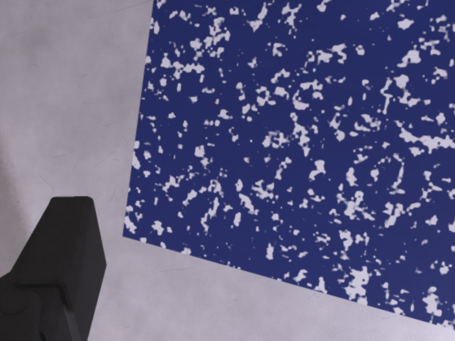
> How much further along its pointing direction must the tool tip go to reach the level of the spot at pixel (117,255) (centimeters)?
22.6 cm from the fingertips.
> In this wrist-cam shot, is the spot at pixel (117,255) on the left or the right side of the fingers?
The answer is left.
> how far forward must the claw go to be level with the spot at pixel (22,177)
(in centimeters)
About 28.2 cm, forward only.
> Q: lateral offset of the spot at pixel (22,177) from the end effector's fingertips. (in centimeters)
Best guess: 18.8 cm to the left.
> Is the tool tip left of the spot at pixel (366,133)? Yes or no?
Yes.
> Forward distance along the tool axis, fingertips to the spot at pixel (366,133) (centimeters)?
About 21.5 cm.
